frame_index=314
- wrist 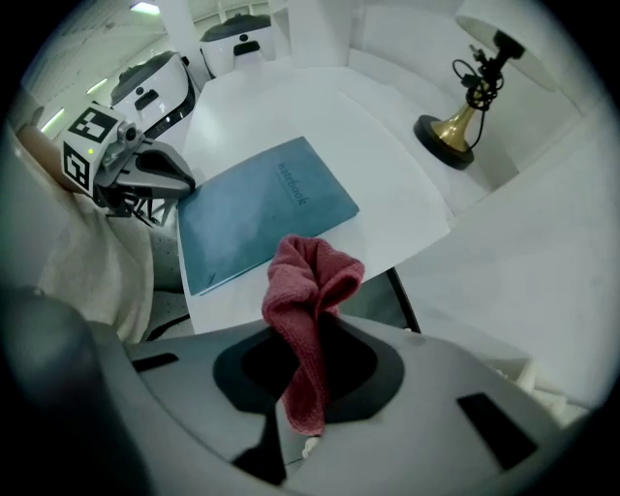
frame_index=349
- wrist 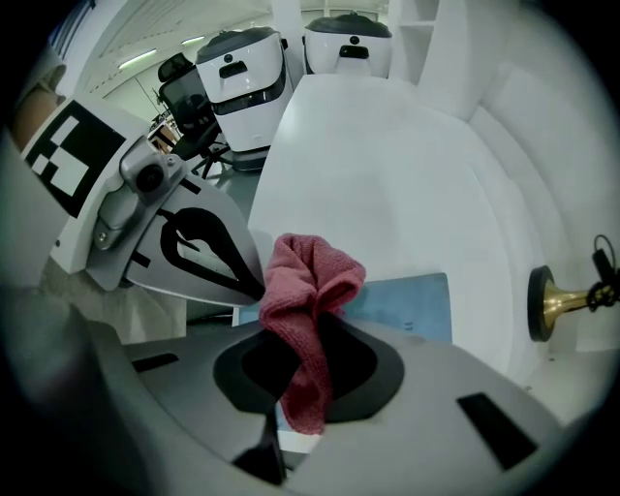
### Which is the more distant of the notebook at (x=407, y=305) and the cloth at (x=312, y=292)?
notebook

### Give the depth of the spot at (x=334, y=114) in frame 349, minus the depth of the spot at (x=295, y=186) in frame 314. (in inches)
2.7

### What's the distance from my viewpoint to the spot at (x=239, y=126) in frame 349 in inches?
32.9

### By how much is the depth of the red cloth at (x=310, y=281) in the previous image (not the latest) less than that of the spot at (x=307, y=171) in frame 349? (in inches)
3.6

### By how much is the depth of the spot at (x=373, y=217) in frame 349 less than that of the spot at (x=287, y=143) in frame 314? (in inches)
1.5

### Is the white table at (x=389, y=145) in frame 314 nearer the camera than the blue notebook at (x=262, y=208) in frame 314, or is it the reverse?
blue notebook

